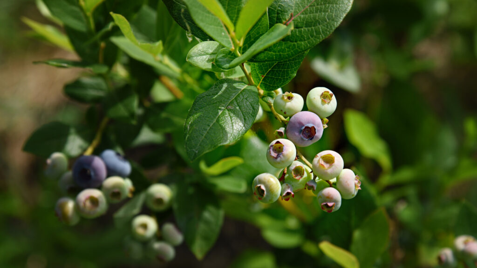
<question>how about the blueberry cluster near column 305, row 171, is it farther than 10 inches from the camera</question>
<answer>Nope.</answer>
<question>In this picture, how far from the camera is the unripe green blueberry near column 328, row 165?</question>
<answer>7 inches.</answer>
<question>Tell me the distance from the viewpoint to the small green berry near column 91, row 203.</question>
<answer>8 inches.</answer>
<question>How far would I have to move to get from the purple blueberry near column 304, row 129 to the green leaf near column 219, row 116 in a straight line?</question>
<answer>1 inch.</answer>
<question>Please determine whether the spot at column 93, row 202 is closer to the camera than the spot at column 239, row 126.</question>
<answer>Nope.</answer>
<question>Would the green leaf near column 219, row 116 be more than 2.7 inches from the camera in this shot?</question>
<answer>Yep.</answer>
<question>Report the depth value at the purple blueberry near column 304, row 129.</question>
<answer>7 inches.</answer>
